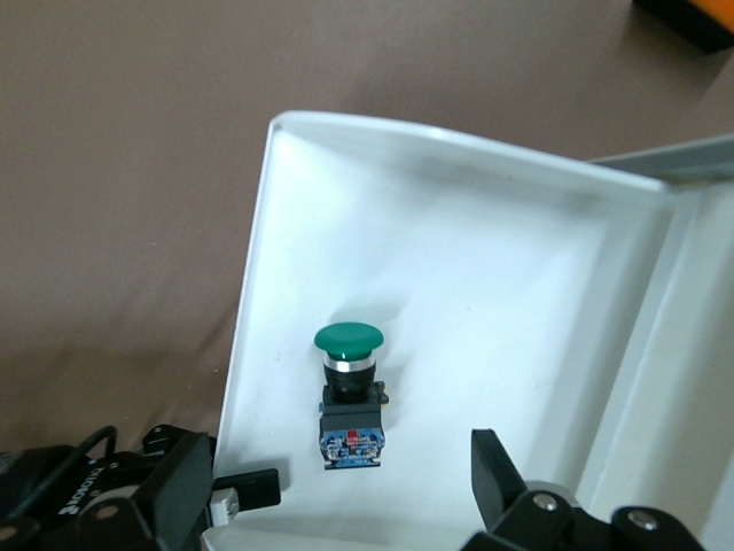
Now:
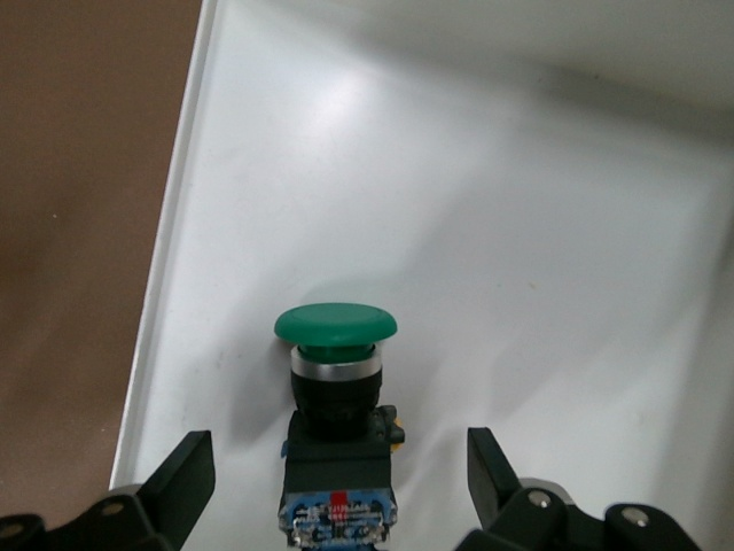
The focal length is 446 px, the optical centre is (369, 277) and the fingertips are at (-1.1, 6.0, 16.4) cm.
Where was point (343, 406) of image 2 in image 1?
[353, 384]
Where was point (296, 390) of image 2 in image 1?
[326, 375]
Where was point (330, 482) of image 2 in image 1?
[347, 425]
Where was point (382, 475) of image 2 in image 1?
[376, 421]
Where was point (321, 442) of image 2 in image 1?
[341, 404]
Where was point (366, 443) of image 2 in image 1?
[367, 404]
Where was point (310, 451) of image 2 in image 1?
[335, 409]
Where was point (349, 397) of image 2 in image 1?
[357, 379]
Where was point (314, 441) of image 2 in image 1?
[337, 403]
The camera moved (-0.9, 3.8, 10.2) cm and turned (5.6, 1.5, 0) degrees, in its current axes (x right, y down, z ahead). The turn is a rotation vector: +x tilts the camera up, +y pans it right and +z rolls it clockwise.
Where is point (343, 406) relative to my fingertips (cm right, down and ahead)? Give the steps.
In image 1: (353, 384)
Lens distortion: small, but the shift is too small to rely on once the turn is undone
Estimated depth: about 16.3 cm
Right of the camera = (x - centre x) * depth / focal length = (343 - 369) * 16.3 / 446 = -1.0 cm
Down from the camera = (y - centre y) * depth / focal length = (406 - 277) * 16.3 / 446 = 4.7 cm
From the fingertips = (right, down, depth) - fingertips = (-1.0, 4.7, 16.3) - (-1.1, 6.0, 16.4) = (0.1, -1.3, -0.1) cm
Would closing now pinch that exact spot? maybe
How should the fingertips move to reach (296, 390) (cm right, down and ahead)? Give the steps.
In image 1: (326, 375)
Lens distortion: small, but the shift is too small to rely on once the turn is undone
Estimated depth: about 17.0 cm
Right of the camera = (x - centre x) * depth / focal length = (296 - 369) * 17.0 / 446 = -2.8 cm
Down from the camera = (y - centre y) * depth / focal length = (390 - 277) * 17.0 / 446 = 4.3 cm
From the fingertips = (right, down, depth) - fingertips = (-2.8, 4.3, 17.0) - (-1.1, 6.0, 16.4) = (-1.7, -1.7, 0.6) cm
Would closing now pinch that exact spot? maybe
